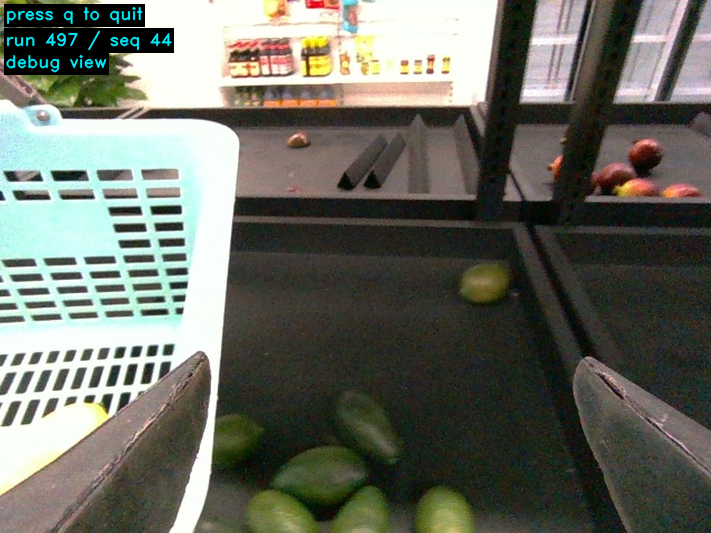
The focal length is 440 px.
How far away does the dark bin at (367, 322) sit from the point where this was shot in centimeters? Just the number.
71.1
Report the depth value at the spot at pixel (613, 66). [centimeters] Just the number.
68.5
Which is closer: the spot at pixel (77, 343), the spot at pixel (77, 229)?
spot at pixel (77, 229)
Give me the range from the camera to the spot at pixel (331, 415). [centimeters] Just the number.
52.6
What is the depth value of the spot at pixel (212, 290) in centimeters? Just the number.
22.5
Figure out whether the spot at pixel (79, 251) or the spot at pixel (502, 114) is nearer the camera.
spot at pixel (79, 251)
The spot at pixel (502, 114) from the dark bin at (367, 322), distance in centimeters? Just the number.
42.8
